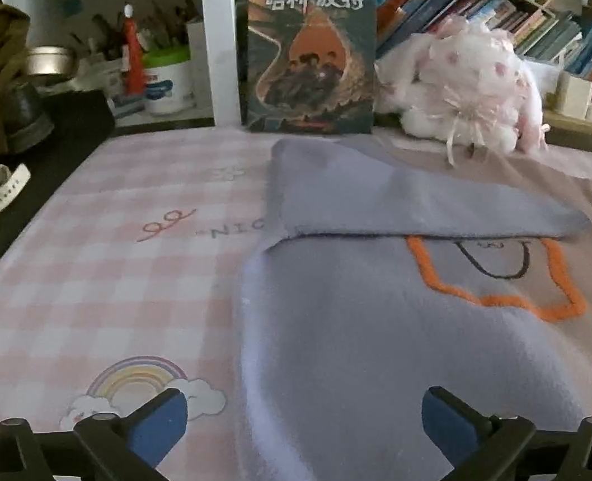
is the point at (495,244) closer than 8 inches to the camera -> no
is the point at (248,439) closer than 13 inches to the camera -> yes
is the point at (573,300) closer than 20 inches to the camera -> yes
is the point at (519,141) closer than 45 inches to the camera -> yes
is the point at (19,62) closer than 40 inches to the camera -> yes
is the point at (499,355) closer than 6 inches to the camera -> no
quick q: the point at (396,344) under 5 inches from the cam? -> no
